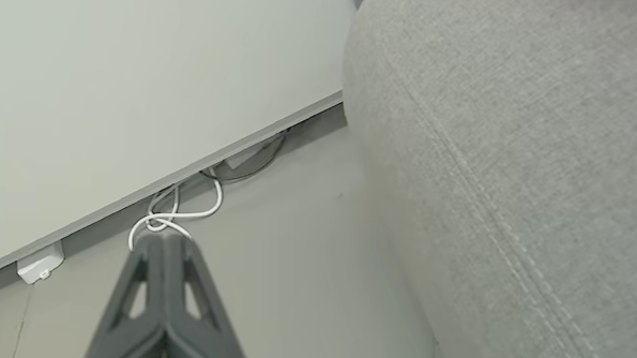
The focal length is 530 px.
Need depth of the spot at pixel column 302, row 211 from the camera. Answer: About 79.6cm.
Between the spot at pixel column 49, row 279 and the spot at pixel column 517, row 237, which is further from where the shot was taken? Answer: The spot at pixel column 49, row 279.
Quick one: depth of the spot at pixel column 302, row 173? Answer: About 85.7cm.
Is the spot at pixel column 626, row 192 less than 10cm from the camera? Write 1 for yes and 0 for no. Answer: 0
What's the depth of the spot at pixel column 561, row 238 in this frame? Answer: About 23.3cm.
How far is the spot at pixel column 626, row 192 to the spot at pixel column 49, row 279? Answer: About 91.5cm.
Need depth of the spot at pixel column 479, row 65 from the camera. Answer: About 31.5cm.
